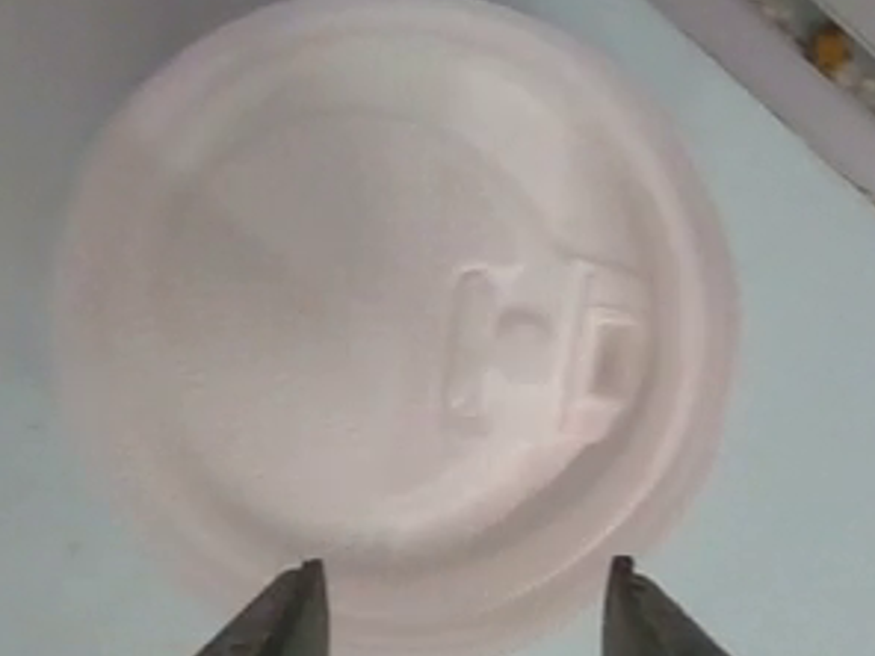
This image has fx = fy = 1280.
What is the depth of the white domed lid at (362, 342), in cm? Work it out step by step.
True size ≈ 9.1 cm
Edge pixels: (151, 529), (636, 101)
Size in the image = √((636 − 151)² + (529 − 101)²) = 647 px
Depth = focal length × true size ÷ size in the image = 1280 × 9.1 ÷ 647 = 18.0 cm
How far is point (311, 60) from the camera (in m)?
0.173
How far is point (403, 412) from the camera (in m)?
0.184
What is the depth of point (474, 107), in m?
0.175
